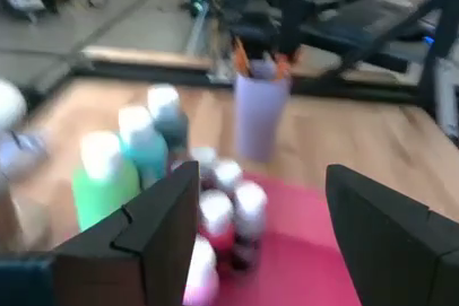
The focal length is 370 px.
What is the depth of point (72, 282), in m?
0.039
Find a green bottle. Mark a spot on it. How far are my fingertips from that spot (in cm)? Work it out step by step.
Where the fingertips would meet: at (264, 178), depth ≈ 11.0 cm
Green bottle: at (105, 184), depth ≈ 27.1 cm
Forward = object depth − fingertip depth = 27.1 − 11.0 = 16.1 cm
Right of the fingertips ≈ -10.3 cm
Down from the fingertips ≈ 3.3 cm
Total distance = √(forward² + right² + down²) = √(16.1² + (-10.3)² + 3.3²) = 19.4 cm
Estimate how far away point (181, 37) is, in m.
3.740
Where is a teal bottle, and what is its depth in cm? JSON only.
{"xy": [143, 140], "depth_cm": 31.4}
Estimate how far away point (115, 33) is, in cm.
371.2
